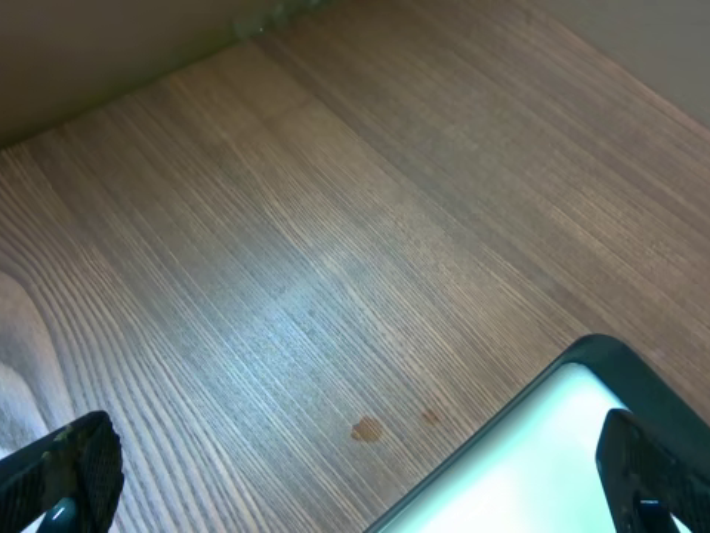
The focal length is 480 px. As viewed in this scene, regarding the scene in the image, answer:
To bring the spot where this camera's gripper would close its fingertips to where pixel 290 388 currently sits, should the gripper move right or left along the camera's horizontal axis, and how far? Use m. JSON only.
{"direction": "left", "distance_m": 0.042}

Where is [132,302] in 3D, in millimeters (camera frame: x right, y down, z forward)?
(-156, 26, 337)

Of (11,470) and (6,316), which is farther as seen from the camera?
(6,316)

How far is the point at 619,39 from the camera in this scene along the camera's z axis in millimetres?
469

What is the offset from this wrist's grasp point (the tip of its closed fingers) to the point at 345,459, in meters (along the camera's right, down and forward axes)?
(-0.006, 0.085, 0.200)

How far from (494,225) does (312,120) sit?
0.595 ft

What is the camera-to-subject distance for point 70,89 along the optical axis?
1.316 ft

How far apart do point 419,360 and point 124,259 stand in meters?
0.23

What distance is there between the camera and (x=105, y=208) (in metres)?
0.37

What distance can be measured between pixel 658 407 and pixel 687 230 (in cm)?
17.4

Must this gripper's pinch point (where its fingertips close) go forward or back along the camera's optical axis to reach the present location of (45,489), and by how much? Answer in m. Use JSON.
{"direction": "back", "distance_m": 0.021}

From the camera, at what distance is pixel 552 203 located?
0.40m

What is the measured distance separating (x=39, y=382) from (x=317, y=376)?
17.9 cm

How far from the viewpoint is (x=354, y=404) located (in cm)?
31.1

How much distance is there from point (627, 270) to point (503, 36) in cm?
27.6

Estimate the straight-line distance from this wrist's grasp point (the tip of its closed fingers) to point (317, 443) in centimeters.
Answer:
21.9

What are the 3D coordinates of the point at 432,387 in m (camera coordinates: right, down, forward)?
(0.052, 0.080, 0.319)

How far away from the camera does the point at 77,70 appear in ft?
1.29

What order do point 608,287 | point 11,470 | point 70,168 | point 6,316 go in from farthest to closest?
point 70,168 > point 608,287 > point 6,316 > point 11,470

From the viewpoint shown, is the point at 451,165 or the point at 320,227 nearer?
the point at 320,227

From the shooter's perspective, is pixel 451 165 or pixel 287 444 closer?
pixel 287 444

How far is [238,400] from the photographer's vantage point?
309mm

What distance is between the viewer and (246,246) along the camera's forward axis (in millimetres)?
361

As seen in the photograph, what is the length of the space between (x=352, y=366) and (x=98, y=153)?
0.28m

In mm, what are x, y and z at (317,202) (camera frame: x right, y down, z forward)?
(-30, -51, 383)

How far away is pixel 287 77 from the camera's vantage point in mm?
447

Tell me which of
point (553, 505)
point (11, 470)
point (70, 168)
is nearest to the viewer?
point (11, 470)
